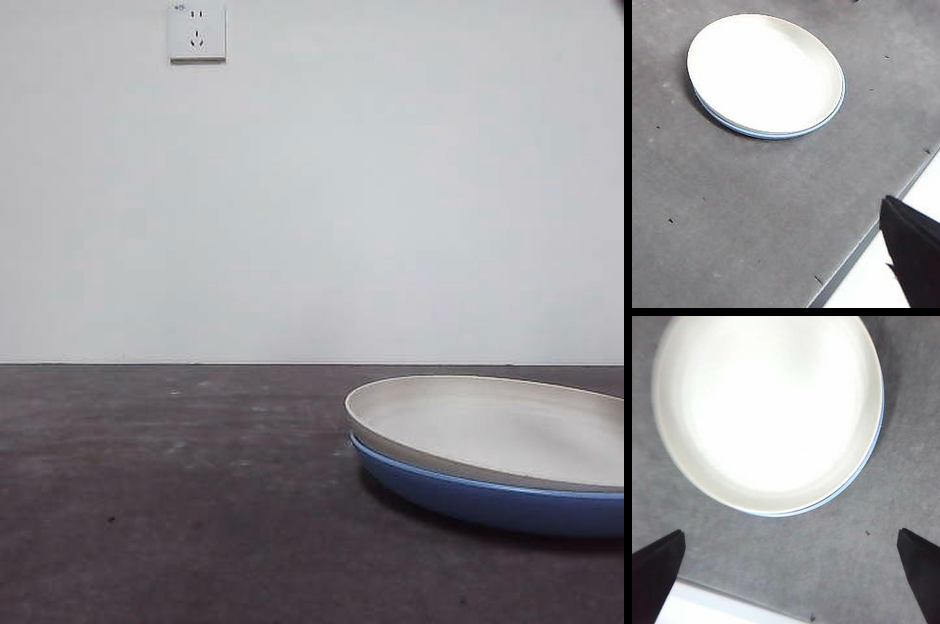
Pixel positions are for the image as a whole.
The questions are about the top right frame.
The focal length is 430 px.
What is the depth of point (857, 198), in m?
0.484
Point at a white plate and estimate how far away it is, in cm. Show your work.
Pixel: (766, 72)
Edges: (688, 76), (843, 76)
Apparent span = 843 − 688 = 155 px
Actual span ≈ 19.9 cm
Distance = focal length × actual span / apparent span = 430 × 19.9 / 155 = 55.2 cm
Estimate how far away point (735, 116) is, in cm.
52.7
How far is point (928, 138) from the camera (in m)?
0.543
